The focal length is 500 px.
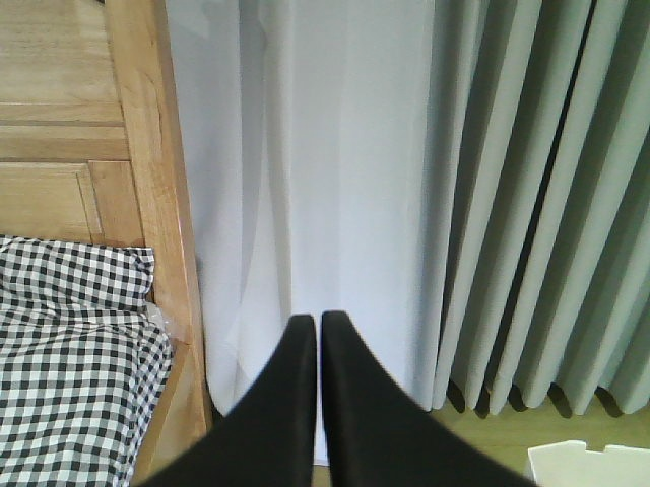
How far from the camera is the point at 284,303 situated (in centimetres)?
92.1

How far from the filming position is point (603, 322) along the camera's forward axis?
1.14 metres

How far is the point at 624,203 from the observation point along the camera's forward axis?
106.1 centimetres

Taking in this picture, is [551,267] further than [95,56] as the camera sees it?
Yes

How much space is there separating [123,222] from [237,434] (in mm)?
786

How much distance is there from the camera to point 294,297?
896mm

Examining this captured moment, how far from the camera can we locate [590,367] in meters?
1.20

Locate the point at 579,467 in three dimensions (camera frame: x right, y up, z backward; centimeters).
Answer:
(34.9, -32.4, -67.1)

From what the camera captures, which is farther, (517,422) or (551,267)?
(517,422)

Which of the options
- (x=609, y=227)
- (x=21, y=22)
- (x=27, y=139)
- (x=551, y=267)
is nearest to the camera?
(x=21, y=22)

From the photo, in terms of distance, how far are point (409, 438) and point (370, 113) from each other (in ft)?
2.59

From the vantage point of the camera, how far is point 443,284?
3.512 feet

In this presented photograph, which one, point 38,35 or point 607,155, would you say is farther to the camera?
point 607,155

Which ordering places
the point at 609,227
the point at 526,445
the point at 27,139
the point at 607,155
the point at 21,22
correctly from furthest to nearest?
the point at 526,445 > the point at 609,227 > the point at 607,155 > the point at 27,139 > the point at 21,22

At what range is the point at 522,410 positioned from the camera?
130.5cm

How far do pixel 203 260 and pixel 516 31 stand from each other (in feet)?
2.18

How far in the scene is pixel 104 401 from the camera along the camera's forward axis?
619 mm

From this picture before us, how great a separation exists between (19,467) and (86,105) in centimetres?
46.3

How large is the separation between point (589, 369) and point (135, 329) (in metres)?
1.04

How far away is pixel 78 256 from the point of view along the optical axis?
0.79 m

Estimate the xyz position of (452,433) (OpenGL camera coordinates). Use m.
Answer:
(0.019, -0.030, -0.071)

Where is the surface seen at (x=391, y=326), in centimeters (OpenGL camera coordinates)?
(14.7, -20.1, -97.4)

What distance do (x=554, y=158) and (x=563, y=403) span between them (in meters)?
0.72
